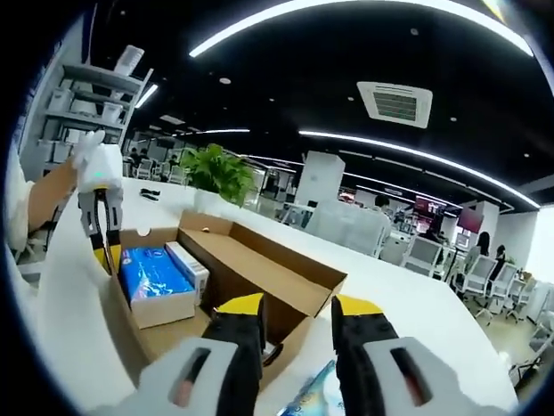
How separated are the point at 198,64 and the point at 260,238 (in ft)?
11.14

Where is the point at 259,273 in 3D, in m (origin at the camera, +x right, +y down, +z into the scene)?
(-0.027, 0.098, 0.272)

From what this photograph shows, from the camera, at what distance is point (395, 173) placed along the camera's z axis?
4.09 meters

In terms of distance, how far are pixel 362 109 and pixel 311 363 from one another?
3156mm

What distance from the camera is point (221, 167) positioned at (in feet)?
2.47

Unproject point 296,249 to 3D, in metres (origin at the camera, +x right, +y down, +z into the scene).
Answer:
(0.074, 0.165, 0.724)

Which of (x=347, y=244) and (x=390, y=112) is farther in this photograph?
(x=390, y=112)

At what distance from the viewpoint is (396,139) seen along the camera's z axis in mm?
2787

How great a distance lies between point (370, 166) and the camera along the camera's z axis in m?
4.42

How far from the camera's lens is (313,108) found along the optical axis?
2.98 metres

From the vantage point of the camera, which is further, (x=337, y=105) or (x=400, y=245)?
(x=337, y=105)

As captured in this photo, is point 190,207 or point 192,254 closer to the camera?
point 192,254

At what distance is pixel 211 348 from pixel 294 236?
900 mm

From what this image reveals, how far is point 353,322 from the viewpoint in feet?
0.23

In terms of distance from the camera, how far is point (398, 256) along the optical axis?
7.346 feet

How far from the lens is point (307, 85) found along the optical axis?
240.0 cm

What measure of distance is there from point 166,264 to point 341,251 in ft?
2.60

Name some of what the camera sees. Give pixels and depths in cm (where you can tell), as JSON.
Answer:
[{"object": "box", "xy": [260, 262]}, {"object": "blue pack", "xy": [150, 272], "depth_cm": 21.0}, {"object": "light-blue wet wipes pack", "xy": [307, 406]}, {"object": "potted plant", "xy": [215, 177], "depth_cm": 73.5}]
